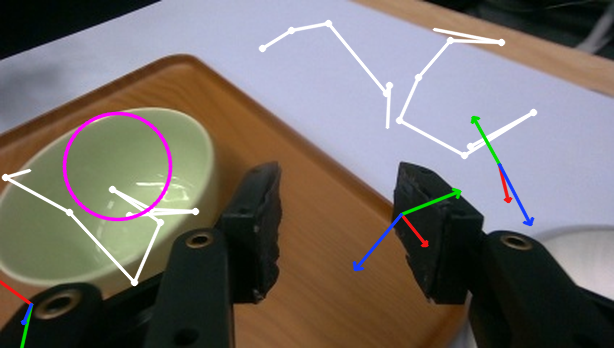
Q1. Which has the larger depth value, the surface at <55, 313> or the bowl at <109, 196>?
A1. The bowl at <109, 196>

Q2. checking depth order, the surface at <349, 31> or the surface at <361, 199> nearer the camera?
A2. The surface at <361, 199>

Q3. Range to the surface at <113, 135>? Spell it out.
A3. Nine inches

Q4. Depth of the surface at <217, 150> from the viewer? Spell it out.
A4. Eleven inches

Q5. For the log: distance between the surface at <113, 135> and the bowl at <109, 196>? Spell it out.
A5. Two inches

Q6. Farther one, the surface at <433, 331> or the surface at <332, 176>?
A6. The surface at <332, 176>

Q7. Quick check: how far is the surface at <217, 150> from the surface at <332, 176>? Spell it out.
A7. Four inches

